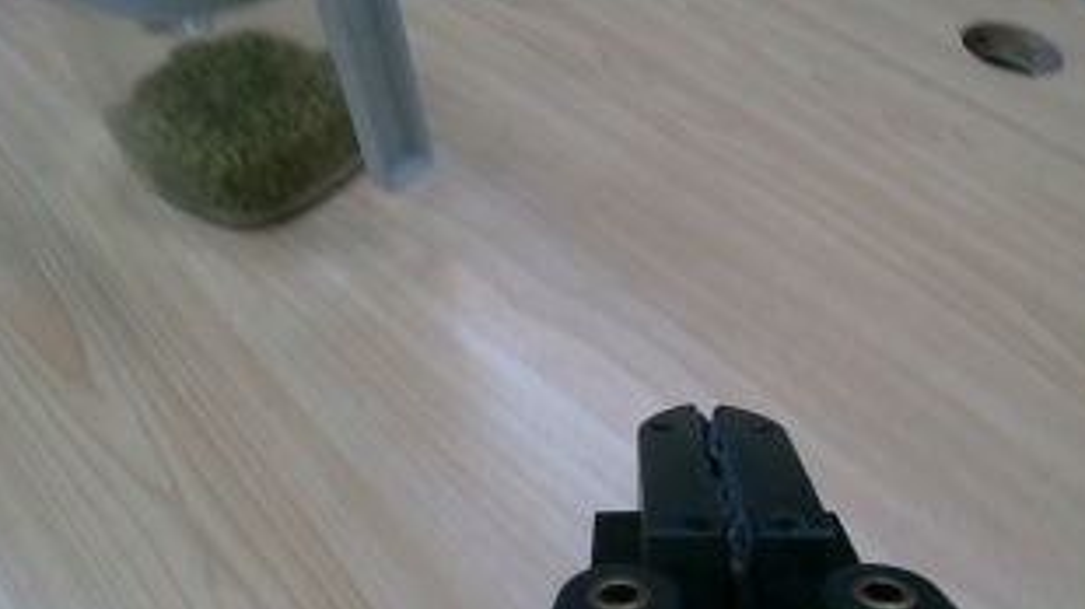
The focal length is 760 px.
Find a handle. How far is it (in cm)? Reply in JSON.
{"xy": [390, 159], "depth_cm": 23.0}
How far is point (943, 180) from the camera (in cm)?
29.7
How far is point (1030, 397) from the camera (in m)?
0.235
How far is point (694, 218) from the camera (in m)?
0.270
